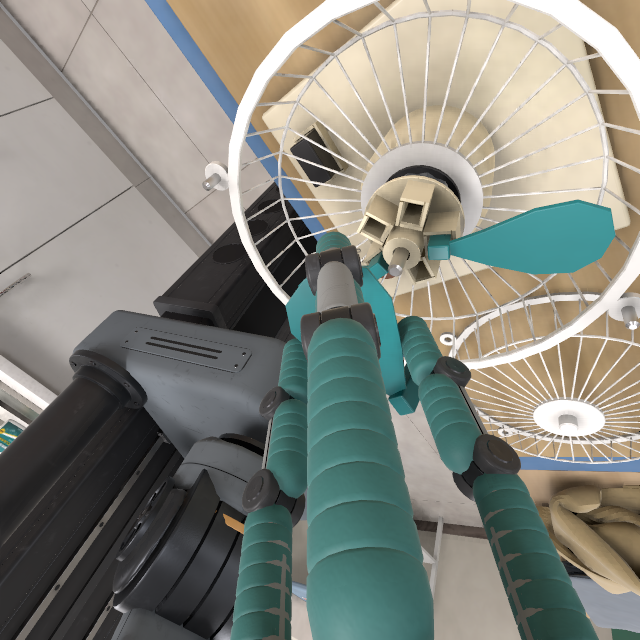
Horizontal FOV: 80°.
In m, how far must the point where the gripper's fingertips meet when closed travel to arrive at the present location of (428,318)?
0.16

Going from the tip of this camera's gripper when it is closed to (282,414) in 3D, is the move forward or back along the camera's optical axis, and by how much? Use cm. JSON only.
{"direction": "back", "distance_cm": 2.3}

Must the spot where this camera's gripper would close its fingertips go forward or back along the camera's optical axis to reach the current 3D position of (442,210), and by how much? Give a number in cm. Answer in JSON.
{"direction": "forward", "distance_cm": 4.6}

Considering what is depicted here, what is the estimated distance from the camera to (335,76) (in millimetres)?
273

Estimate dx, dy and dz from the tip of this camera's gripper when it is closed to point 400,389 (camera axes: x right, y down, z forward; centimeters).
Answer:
(2.6, 3.2, 1.1)

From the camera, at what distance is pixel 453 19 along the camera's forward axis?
229mm

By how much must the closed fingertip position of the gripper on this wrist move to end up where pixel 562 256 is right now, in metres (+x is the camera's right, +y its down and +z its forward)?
(0.109, -0.035, 0.016)

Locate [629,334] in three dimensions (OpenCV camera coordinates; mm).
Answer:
(283, 13, 344)

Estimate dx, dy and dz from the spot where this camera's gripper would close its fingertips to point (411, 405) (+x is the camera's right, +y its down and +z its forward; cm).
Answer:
(3.1, 3.9, 0.8)

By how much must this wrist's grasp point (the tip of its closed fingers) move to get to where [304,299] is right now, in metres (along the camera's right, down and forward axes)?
(-0.021, -0.012, 0.005)

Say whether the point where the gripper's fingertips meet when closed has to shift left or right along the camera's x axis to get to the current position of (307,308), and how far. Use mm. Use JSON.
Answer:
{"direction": "left", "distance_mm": 20}

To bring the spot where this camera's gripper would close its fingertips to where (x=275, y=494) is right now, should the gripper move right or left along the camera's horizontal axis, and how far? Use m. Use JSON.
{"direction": "left", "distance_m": 0.029}

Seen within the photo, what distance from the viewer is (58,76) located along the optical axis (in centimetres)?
135.7

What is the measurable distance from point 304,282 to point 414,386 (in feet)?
0.25

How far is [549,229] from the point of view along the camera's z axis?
0.18 m

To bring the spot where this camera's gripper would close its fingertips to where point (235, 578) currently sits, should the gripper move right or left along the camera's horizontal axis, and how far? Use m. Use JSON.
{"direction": "left", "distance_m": 0.070}

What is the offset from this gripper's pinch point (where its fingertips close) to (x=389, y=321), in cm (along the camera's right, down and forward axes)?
(1.8, -0.2, -0.2)

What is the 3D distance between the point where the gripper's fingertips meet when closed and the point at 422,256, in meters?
0.08
